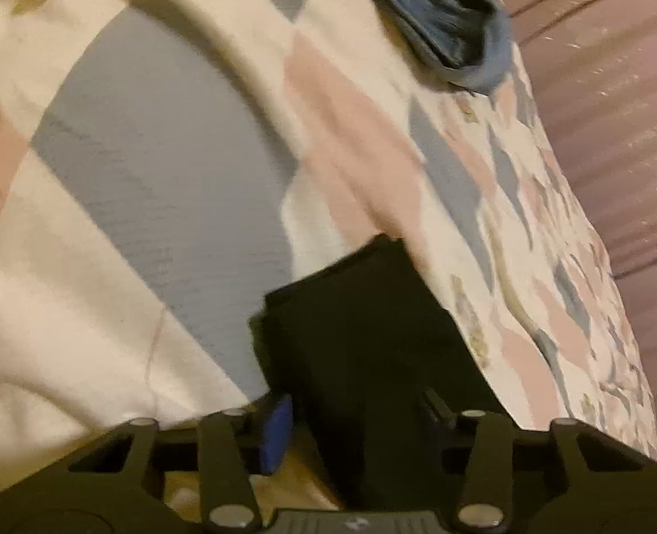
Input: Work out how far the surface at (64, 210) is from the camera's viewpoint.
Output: 11.3 centimeters
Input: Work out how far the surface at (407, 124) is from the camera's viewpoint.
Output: 31.8 centimeters
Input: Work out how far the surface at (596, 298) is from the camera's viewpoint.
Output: 85.3 centimeters
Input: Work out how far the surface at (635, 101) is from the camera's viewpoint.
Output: 138.3 centimeters
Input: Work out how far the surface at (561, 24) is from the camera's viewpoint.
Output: 148.5 centimeters
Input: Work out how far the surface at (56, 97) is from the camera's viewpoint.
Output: 12.3 centimeters
